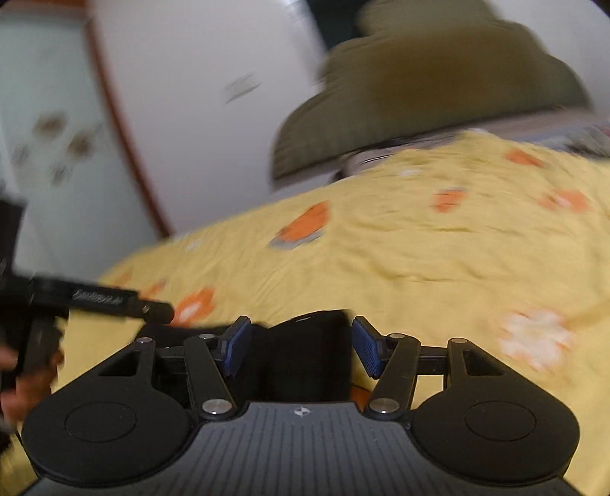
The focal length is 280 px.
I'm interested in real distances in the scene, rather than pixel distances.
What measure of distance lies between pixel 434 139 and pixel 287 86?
2.416 ft

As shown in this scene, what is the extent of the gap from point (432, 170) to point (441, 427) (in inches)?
23.09

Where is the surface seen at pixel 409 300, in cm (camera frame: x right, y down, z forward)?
(9.2, 3.9, 23.2)

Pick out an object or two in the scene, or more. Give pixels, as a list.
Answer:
- pants (309,366)

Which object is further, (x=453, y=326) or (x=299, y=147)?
(x=299, y=147)

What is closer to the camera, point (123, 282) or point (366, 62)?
point (123, 282)

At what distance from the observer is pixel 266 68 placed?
3.897 feet

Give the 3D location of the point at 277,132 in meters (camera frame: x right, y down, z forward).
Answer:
(-0.124, -0.613, 1.322)

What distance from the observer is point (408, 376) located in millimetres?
69

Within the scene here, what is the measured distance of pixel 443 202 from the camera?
0.379 metres

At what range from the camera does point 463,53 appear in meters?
0.974

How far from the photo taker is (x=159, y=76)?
1215 millimetres

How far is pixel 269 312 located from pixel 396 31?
4.606ft

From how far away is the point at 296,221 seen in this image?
55.0cm

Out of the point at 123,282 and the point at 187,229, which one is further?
the point at 187,229

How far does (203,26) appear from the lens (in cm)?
108.2

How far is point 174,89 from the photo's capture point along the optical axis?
1250mm

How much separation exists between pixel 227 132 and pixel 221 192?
1.086 ft
